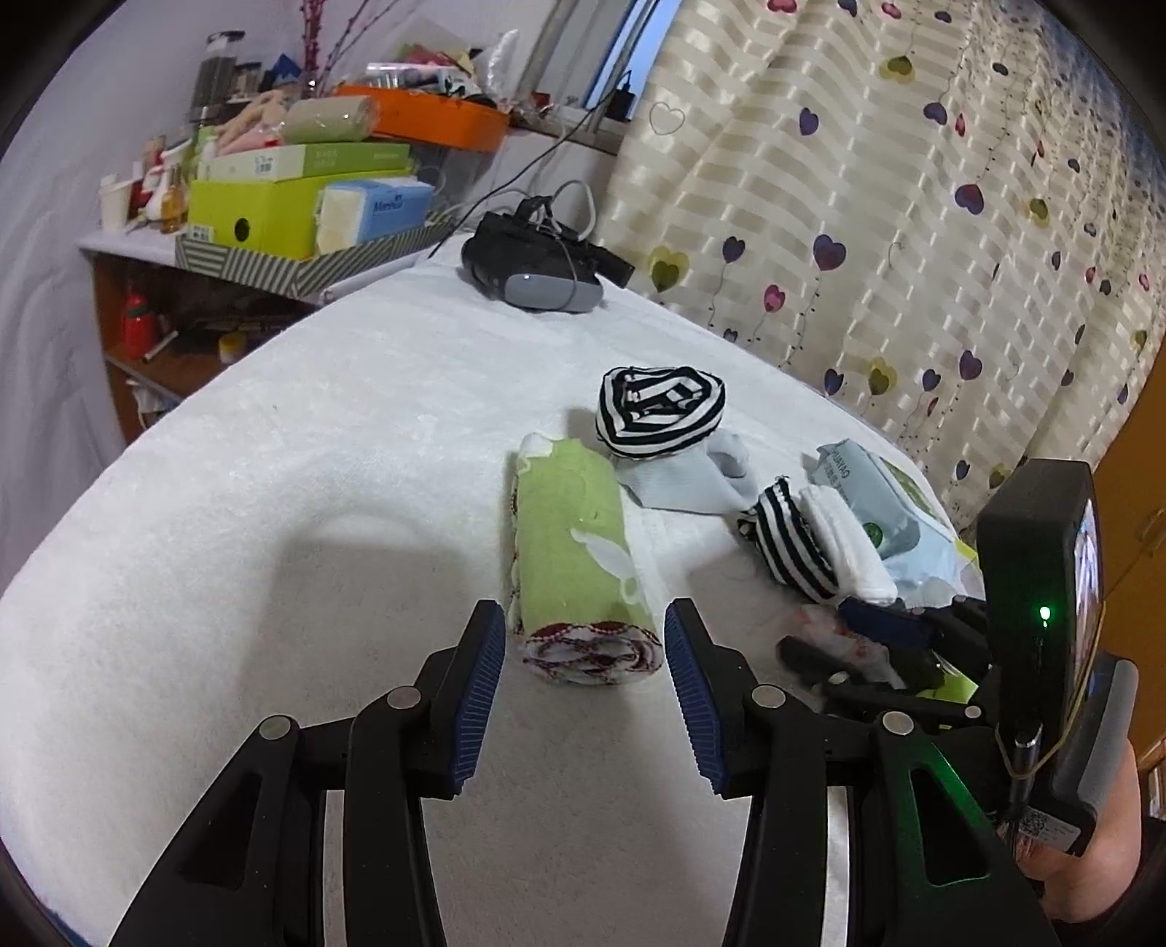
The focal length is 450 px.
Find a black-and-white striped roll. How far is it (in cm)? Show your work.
Location: (654, 412)
Opposite edges: (597, 413), (722, 413)
Apparent size = 722 - 597 = 125 px
True size ≈ 6.6 cm
Depth = focal length * true size / apparent size = 450 * 6.6 / 125 = 23.8 cm
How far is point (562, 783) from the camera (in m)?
0.132
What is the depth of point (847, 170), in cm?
50.5
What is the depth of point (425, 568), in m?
0.175
